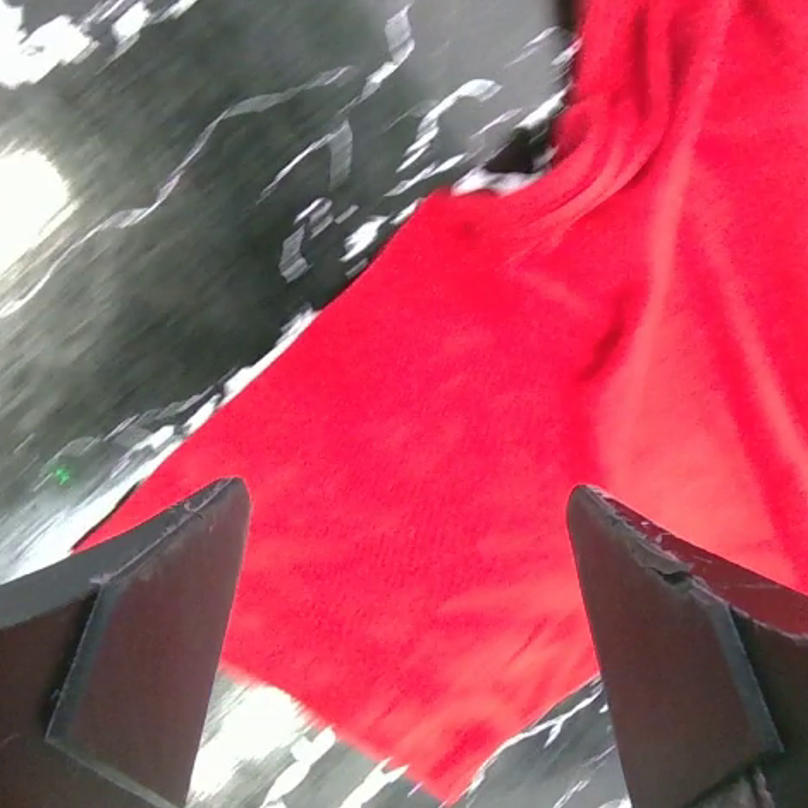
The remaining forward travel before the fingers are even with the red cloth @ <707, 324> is 0.13 m.
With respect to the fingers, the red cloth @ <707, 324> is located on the right.
